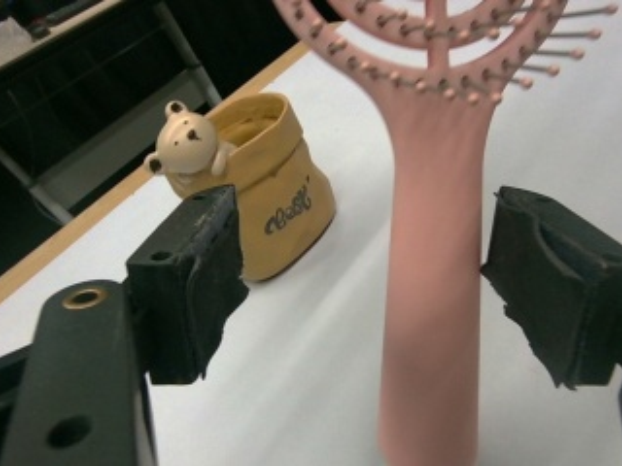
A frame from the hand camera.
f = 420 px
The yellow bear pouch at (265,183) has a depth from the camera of 21.4cm.
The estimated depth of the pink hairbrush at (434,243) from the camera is 9.8cm.
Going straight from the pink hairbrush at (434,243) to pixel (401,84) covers 3.9cm.
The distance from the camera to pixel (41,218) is 147.3cm.
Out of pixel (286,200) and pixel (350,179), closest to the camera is pixel (286,200).
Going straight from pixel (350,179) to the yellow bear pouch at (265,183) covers 8.9cm.
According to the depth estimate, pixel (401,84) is 10.0cm from the camera.
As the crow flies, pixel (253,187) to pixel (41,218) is 154.0cm.
